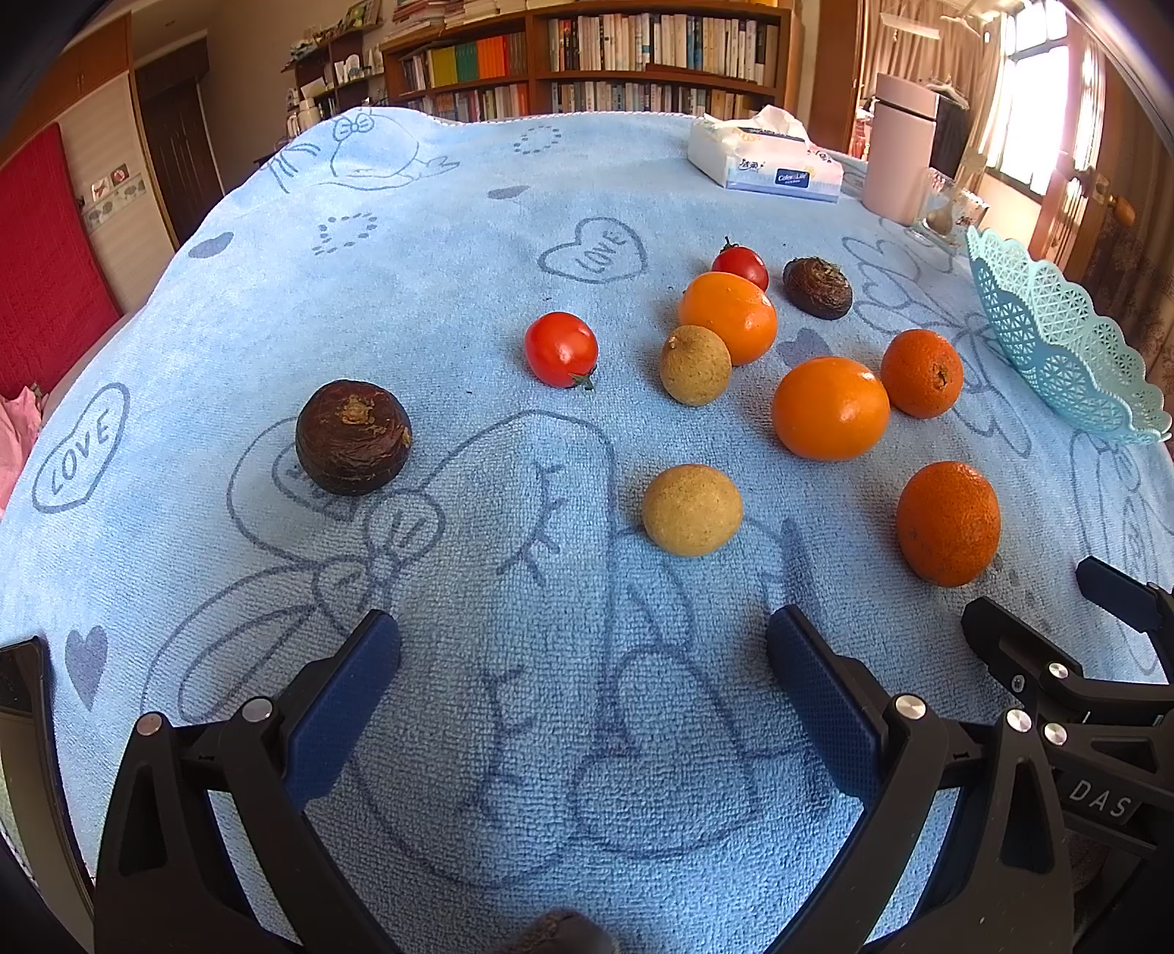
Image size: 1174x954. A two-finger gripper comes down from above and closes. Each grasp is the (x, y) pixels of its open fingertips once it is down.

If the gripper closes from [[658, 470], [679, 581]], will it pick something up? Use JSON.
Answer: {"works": true}

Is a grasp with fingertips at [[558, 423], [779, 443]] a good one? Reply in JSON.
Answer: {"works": false, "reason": "misses"}

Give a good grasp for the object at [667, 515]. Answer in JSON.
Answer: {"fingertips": [[674, 460], [704, 592]]}

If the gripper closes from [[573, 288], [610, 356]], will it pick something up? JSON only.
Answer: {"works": false, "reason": "finger_hits_object"}

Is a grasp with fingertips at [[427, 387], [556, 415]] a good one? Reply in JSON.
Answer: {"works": false, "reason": "misses"}

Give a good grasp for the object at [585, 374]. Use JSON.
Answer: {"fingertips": [[498, 354], [627, 379]]}

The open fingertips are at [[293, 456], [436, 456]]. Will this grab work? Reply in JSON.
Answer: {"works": true}

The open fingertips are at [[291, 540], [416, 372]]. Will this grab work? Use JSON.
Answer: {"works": true}

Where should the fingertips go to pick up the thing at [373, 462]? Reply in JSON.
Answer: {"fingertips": [[284, 496], [437, 407]]}

